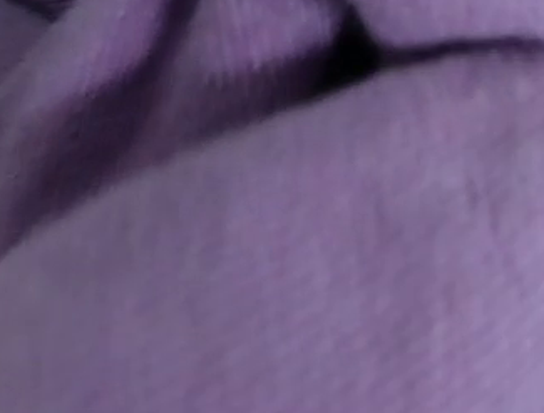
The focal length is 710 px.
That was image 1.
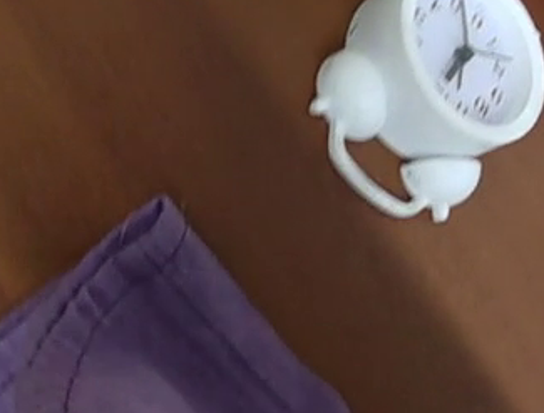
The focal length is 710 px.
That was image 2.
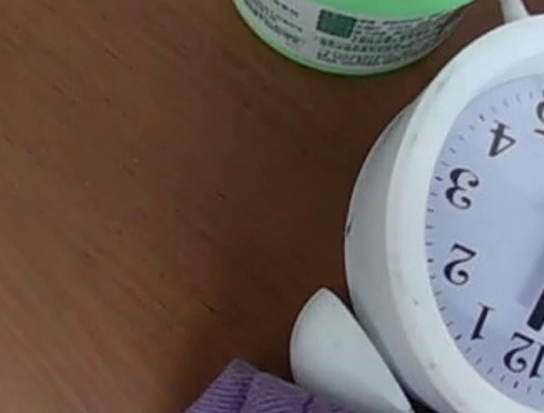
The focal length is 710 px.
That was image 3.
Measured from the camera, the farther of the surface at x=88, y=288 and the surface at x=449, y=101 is the surface at x=88, y=288.
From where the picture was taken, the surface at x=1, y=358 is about 15.1 centimeters away.
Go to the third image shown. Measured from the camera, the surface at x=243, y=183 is 15.9 centimeters away.
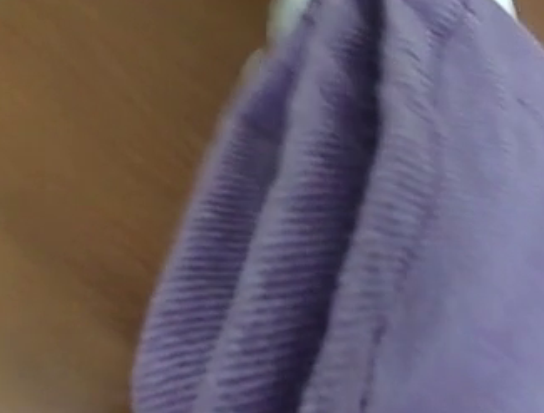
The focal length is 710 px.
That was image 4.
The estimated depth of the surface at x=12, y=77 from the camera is 25.4 centimeters.
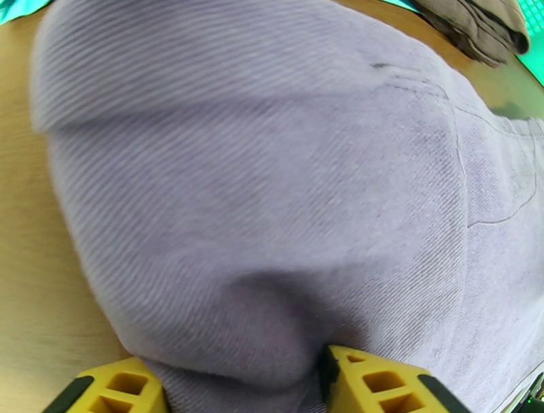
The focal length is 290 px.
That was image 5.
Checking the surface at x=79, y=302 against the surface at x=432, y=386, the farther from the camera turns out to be the surface at x=79, y=302.
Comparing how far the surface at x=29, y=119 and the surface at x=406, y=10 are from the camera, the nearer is the surface at x=29, y=119.
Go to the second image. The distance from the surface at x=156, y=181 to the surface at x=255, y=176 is 4.0 centimeters.
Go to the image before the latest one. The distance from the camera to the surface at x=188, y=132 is 26.2 centimeters.
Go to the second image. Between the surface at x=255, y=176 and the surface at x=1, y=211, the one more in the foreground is the surface at x=1, y=211.
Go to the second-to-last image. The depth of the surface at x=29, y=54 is 25.7 centimeters.
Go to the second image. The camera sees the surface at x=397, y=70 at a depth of 27.0 centimeters.
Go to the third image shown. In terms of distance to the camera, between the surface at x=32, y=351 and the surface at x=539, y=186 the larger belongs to the surface at x=32, y=351.
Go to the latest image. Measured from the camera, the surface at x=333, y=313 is 8.4 centimeters away.
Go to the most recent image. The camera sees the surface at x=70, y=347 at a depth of 7.7 centimeters.
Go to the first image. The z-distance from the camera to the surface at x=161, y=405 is 6.1 centimeters.
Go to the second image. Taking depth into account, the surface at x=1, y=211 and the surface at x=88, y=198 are 3.1 centimeters apart.
